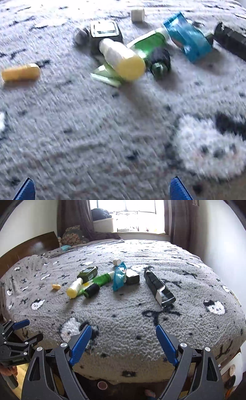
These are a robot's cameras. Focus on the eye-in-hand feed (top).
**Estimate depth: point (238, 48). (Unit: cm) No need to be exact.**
31 cm

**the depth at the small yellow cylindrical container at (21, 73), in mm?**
244 mm

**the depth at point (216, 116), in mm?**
192 mm

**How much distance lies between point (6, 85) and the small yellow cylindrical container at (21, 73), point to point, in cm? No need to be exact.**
3 cm

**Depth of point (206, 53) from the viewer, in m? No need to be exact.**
0.31 m

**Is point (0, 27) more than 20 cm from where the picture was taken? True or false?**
true

